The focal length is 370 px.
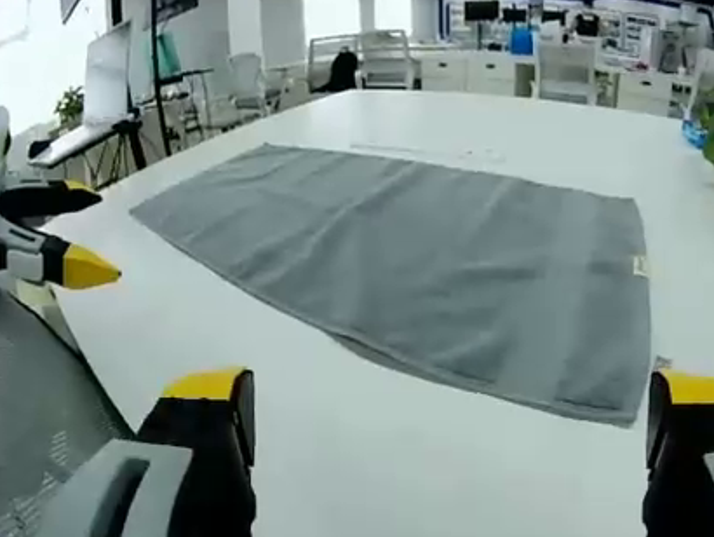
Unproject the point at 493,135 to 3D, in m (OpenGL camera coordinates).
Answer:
(0.265, 0.262, -0.653)

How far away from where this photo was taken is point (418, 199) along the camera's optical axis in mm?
440

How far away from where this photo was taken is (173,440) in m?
0.075

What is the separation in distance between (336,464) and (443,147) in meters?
0.556

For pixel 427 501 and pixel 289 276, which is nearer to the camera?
pixel 427 501

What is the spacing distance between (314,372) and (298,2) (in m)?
5.225

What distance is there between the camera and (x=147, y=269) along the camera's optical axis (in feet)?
1.301

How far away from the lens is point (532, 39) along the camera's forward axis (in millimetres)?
2663

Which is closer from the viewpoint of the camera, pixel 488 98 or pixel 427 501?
pixel 427 501

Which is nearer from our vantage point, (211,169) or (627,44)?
(211,169)

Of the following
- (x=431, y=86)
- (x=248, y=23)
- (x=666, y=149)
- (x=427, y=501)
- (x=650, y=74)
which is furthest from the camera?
(x=248, y=23)

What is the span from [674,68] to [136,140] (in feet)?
12.359

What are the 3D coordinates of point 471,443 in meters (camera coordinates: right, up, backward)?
(0.060, -0.105, -0.191)

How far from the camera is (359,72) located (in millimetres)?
2639

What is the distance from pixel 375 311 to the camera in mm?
296

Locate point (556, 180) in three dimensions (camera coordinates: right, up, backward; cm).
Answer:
(27.7, 12.0, -44.9)

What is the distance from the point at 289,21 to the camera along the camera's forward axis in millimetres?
4015

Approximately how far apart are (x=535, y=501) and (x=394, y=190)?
1.294 feet

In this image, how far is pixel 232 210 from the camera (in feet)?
1.622

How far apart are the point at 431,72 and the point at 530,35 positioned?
1151 mm

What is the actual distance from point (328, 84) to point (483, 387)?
10.016ft

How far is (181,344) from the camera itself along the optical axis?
0.290 metres

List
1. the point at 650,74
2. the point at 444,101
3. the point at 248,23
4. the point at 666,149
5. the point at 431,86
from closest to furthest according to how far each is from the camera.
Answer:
the point at 666,149 < the point at 444,101 < the point at 650,74 < the point at 431,86 < the point at 248,23
